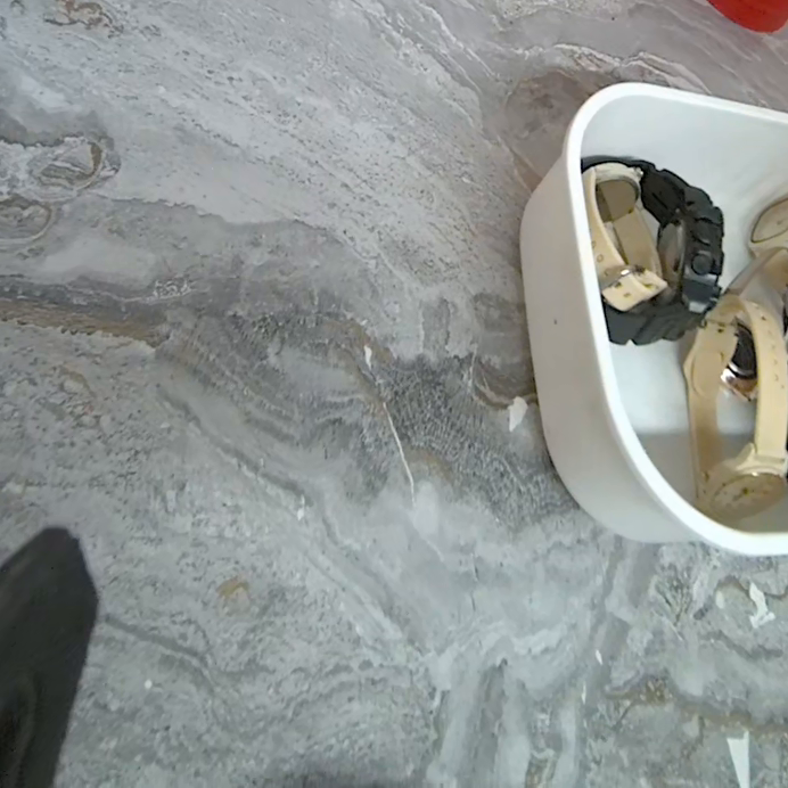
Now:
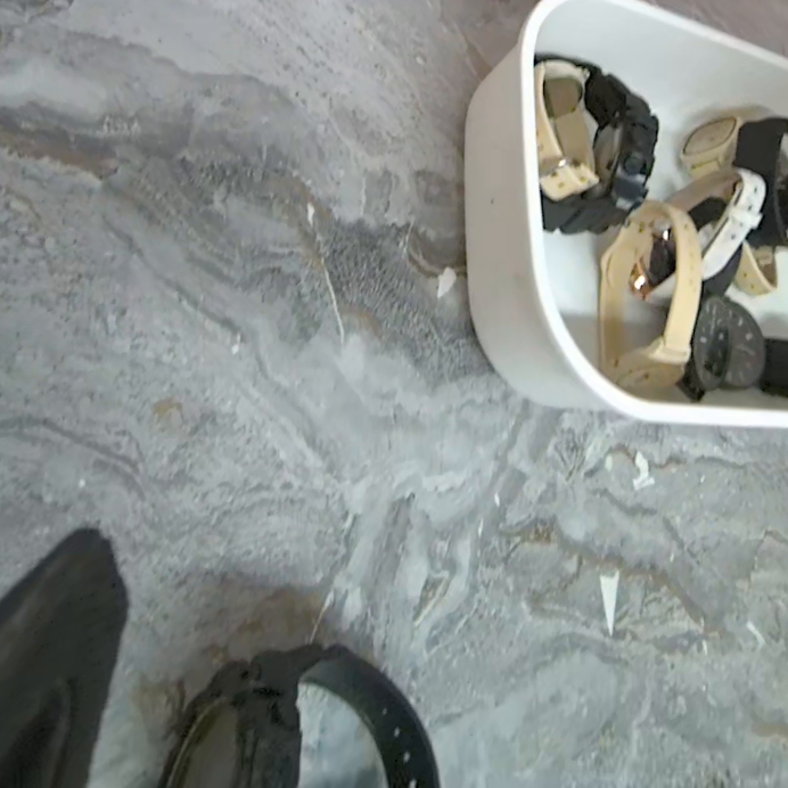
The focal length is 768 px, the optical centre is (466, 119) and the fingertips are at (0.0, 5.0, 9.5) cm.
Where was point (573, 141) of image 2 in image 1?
[635, 244]
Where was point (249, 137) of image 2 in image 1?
[300, 283]
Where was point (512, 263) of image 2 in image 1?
[582, 386]
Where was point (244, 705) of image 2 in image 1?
out of view
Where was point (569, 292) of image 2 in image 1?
[650, 408]
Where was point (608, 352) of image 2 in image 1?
[700, 469]
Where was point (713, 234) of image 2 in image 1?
out of view
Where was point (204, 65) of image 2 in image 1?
[250, 215]
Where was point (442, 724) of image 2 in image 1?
out of view
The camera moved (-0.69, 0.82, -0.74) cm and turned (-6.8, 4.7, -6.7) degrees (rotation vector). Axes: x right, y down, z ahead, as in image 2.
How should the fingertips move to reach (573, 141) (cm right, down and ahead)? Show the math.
In image 1: (635, 244)
Lens distortion: small, but non-square pixels can throw off triangulation
Depth ~ 33.3 cm
Right of the camera = (x - centre x) * depth / focal length = (573 - 466) * 33.3 / 768 = 4.6 cm
Down from the camera = (y - centre y) * depth / focal length = (141 - 119) * 33.3 / 768 = 1.0 cm
Offset = (right, down, depth) - fingertips = (4.6, 1.0, 33.3) - (0.0, 5.0, 9.5) = (4.6, -4.0, 23.8) cm
Between the fingers? no
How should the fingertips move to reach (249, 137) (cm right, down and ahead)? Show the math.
In image 1: (300, 283)
Lens distortion: small, but non-square pixels can throw off triangulation
Depth ~ 28.6 cm
Right of the camera = (x - centre x) * depth / focal length = (249 - 466) * 28.6 / 768 = -8.1 cm
Down from the camera = (y - centre y) * depth / focal length = (137 - 119) * 28.6 / 768 = 0.7 cm
Offset = (right, down, depth) - fingertips = (-8.1, 0.7, 28.6) - (0.0, 5.0, 9.5) = (-8.1, -4.3, 19.1) cm
Between the fingers? no
